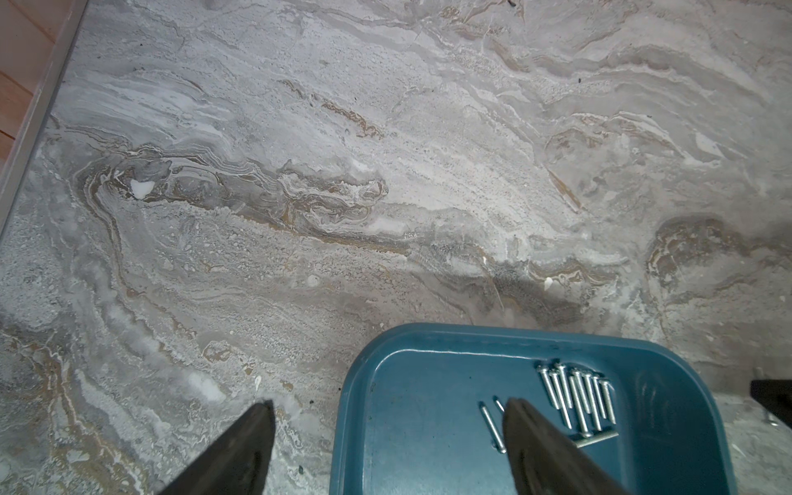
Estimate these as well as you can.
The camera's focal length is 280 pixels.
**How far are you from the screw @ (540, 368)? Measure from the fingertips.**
About 8 in straight-line.

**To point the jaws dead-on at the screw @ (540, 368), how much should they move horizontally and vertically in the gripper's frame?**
Move 5 in right and 4 in down.

